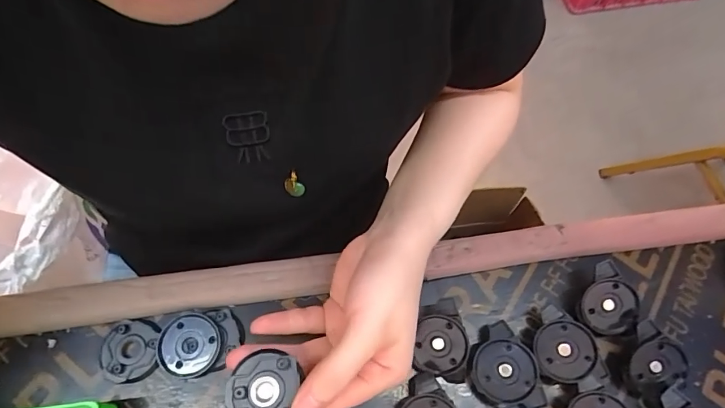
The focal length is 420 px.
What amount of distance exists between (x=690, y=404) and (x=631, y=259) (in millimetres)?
113

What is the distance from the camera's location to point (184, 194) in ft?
0.909

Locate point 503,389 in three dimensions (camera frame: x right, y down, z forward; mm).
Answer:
(98, 129, 295)

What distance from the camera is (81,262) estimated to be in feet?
1.892

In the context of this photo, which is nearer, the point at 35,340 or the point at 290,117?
the point at 290,117

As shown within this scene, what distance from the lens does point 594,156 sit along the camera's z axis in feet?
4.661

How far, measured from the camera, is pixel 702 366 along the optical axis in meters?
0.327

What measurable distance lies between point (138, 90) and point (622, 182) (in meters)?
1.420

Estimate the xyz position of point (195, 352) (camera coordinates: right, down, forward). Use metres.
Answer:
(-0.117, 0.104, 0.296)

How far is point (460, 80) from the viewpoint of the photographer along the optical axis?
315mm

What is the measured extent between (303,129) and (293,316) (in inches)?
4.72

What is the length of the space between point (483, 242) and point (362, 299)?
148 mm

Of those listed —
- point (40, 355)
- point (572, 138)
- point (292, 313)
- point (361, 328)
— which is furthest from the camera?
point (572, 138)

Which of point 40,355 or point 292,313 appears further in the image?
point 40,355

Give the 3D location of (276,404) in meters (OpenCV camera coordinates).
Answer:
(-0.046, 0.107, 0.225)

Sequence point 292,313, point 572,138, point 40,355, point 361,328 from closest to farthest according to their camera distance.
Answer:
point 361,328, point 292,313, point 40,355, point 572,138

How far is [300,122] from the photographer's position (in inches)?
10.67

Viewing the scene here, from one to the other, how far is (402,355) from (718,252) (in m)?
0.321

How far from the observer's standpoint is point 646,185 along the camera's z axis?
126.2 centimetres

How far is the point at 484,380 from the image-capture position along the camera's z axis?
0.299 metres

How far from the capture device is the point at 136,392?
28.7 centimetres

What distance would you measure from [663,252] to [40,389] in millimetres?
491

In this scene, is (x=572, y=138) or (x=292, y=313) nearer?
(x=292, y=313)
